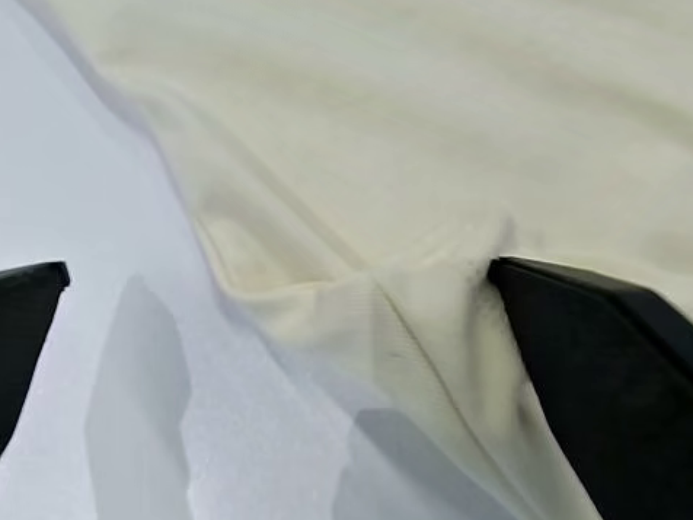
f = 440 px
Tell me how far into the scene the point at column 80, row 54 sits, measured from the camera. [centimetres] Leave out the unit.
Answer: 15.3
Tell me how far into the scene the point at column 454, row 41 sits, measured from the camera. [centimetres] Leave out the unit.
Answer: 15.4
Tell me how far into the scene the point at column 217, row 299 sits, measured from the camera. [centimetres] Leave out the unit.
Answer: 12.1
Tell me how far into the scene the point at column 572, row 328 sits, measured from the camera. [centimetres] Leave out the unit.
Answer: 7.5
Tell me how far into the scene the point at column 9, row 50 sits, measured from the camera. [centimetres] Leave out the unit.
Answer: 15.7
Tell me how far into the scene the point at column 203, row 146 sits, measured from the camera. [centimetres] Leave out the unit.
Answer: 13.3
